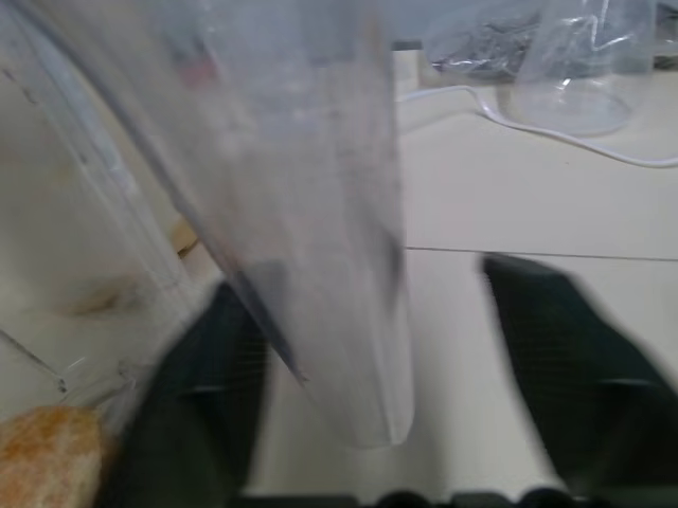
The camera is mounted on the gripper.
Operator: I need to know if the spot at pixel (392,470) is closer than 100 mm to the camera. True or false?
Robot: false
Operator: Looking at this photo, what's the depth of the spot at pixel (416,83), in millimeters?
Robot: Close to 438 mm.
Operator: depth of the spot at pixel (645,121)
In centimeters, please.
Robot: Its depth is about 34.0 cm.
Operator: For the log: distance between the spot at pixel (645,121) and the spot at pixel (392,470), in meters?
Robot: Straight line: 0.350 m.
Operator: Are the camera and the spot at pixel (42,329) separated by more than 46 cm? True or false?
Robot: false
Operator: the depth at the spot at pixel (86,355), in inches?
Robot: It's 8.5 in away.
